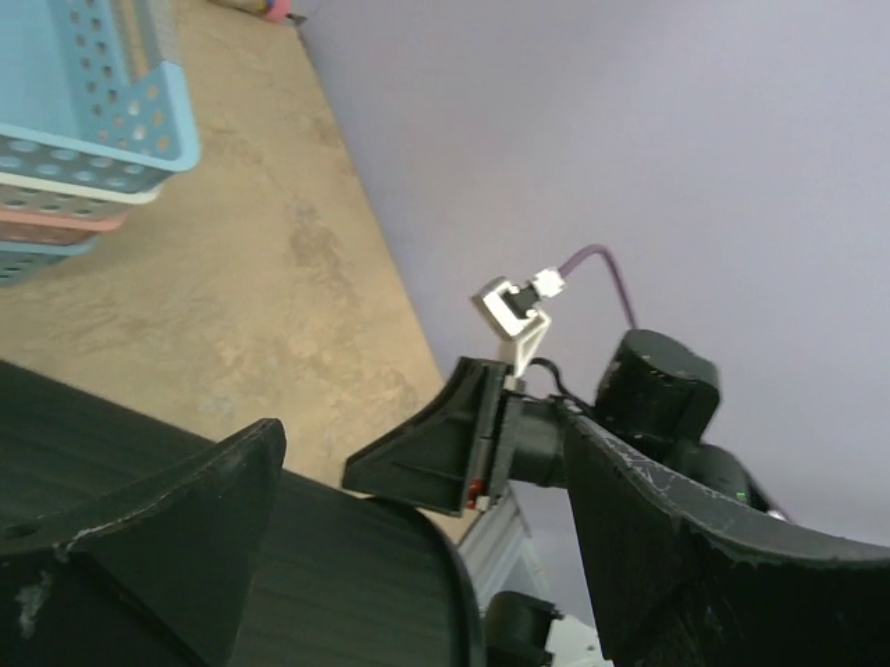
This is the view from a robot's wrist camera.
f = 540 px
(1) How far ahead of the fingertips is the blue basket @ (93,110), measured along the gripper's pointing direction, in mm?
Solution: 218 millimeters
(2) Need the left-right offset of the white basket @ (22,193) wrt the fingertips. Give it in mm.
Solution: left: 191 millimeters
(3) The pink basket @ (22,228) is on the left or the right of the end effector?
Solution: left
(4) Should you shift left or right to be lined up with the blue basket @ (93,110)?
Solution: left
